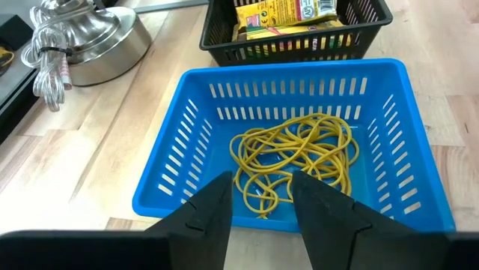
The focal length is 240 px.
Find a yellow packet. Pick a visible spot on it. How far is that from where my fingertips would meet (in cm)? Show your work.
Where the fingertips would meet: at (264, 179), depth: about 11.0 cm
Yellow packet: at (272, 12), depth: about 23.1 cm
Ahead = object depth - fingertip depth = 23.1 - 11.0 = 12.1 cm
Right of the fingertips: about 1.9 cm
Down from the fingertips: about -13.8 cm
Straight-line distance = sqrt(ahead^2 + right^2 + down^2) = sqrt(12.1^2 + 1.9^2 + (-13.8)^2) = 18.5 cm
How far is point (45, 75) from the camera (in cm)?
24.5
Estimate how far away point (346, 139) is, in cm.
18.5
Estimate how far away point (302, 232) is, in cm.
9.4
